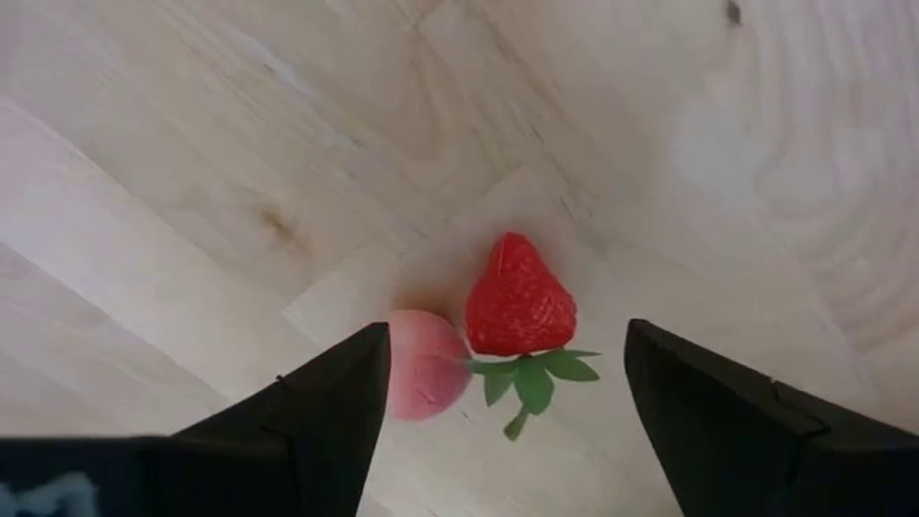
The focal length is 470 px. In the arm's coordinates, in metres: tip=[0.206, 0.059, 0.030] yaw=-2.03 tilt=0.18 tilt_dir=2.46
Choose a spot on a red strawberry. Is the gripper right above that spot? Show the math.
Red strawberry: at (521, 309)
Where the gripper would land: (501, 269)
Error right in the picture ≈ 0.006 m
Error up in the picture ≈ -0.009 m
Picture right, in the arm's axes = (cos(yaw), sin(yaw)) = (cos(-2.03), sin(-2.03)) = (-0.443, -0.896)
Picture up, in the arm's axes = (-sin(yaw), cos(yaw)) = (0.896, -0.443)
Move = error right · picture right + error up · picture up = 0.006 · (-0.443, -0.896) + (-0.009) · (0.896, -0.443) = (-0.011, -0.001) m
Target = tip + move = (0.206, 0.059) + (-0.011, -0.001) = (0.195, 0.058) m
Distance to move = √((-0.011)² + (-0.001)²) = 0.011 m
Lined up (within 0.02 m)? 0.011 < 0.02, so yes
